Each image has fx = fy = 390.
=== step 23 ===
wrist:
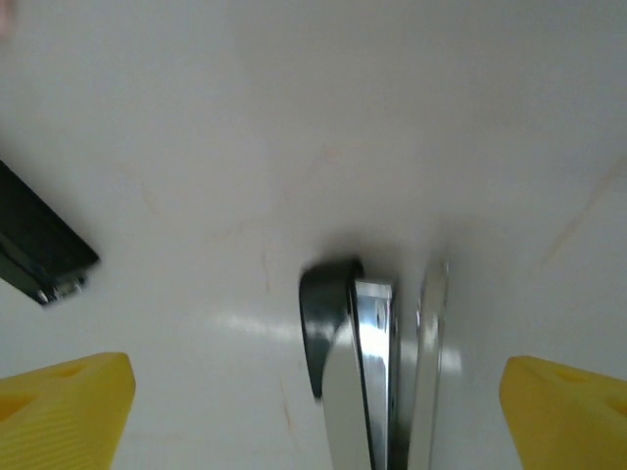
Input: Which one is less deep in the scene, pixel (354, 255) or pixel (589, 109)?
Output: pixel (589, 109)
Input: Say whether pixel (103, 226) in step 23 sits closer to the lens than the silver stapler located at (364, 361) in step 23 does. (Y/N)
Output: N
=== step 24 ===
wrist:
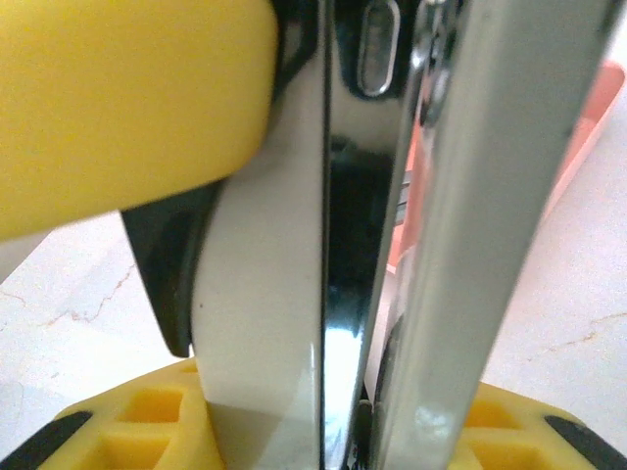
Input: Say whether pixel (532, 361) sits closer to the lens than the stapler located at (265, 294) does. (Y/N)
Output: N
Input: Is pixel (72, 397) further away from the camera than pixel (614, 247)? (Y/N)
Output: Y
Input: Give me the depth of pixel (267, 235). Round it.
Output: roughly 5 cm
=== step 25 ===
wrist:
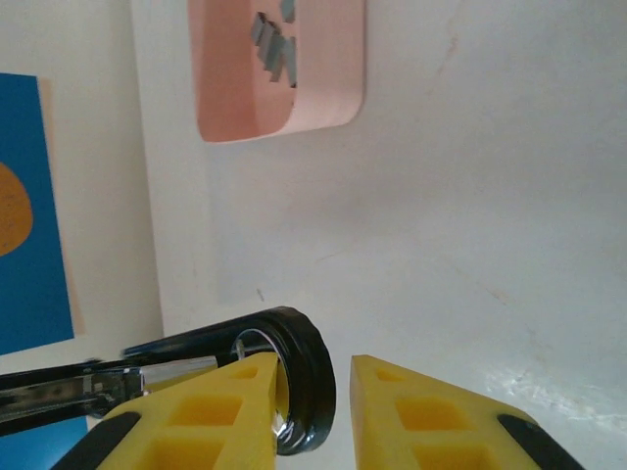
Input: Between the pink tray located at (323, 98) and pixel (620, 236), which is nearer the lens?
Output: pixel (620, 236)
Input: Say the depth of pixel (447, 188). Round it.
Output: roughly 16 cm
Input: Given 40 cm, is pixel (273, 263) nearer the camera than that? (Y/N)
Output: Y
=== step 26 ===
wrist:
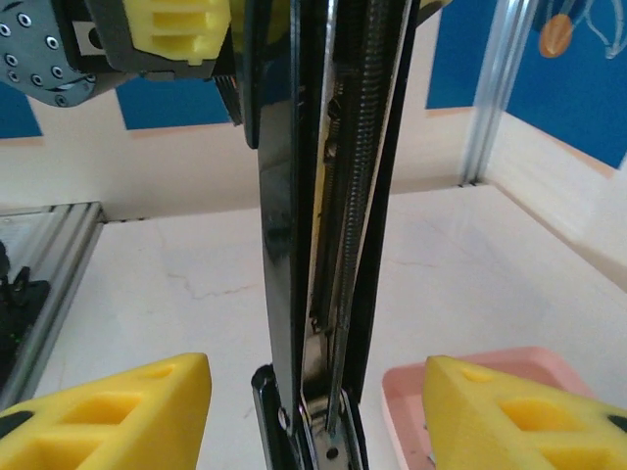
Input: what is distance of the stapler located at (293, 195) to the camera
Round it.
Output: roughly 7 cm
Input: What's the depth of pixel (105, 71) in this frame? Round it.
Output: roughly 12 cm
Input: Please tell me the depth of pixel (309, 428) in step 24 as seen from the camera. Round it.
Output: roughly 6 cm
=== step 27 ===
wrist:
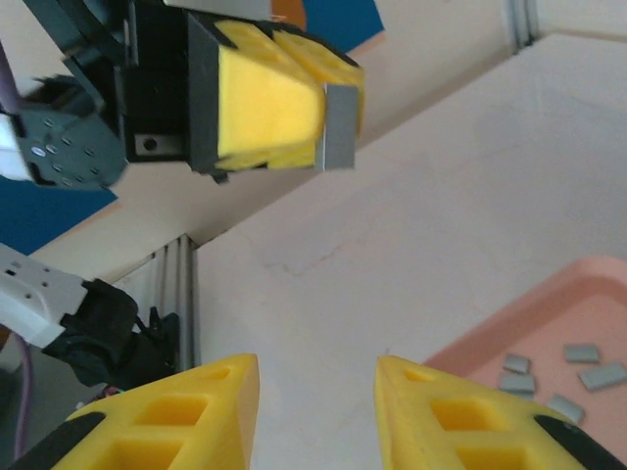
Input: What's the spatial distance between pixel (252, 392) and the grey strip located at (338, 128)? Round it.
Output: roughly 8 cm
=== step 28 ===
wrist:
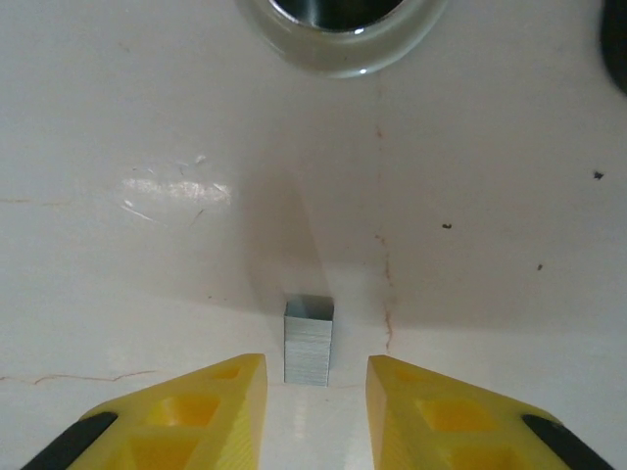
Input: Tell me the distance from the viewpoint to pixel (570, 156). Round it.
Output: roughly 7 cm
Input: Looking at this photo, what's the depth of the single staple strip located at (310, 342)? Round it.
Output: roughly 11 cm
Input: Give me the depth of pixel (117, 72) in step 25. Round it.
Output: roughly 63 cm
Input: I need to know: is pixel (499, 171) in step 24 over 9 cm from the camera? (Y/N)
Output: N
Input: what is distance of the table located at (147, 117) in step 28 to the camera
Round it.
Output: roughly 8 cm
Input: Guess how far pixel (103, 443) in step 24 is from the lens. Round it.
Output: roughly 6 cm
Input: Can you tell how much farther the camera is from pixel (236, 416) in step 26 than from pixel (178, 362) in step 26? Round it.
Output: roughly 28 cm
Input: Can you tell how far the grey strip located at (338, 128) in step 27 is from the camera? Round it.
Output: roughly 12 cm
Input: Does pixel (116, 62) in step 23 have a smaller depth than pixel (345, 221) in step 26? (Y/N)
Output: N
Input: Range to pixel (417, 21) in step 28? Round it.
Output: roughly 6 cm
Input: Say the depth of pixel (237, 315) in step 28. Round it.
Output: roughly 11 cm
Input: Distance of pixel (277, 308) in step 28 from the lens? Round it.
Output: roughly 10 cm
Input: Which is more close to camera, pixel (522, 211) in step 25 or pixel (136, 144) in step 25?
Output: pixel (522, 211) in step 25
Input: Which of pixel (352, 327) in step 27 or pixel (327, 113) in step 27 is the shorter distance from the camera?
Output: pixel (327, 113) in step 27
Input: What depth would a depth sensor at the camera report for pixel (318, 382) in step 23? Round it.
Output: roughly 17 cm
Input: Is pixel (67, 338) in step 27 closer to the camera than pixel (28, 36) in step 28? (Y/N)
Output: N
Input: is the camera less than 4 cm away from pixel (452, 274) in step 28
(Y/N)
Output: N
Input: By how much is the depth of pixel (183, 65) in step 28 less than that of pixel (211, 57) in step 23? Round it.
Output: 11 cm
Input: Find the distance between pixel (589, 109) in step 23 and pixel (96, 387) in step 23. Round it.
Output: roughly 18 cm
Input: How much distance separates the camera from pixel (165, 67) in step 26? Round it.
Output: roughly 9 cm
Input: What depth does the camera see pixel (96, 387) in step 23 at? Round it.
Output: roughly 8 cm
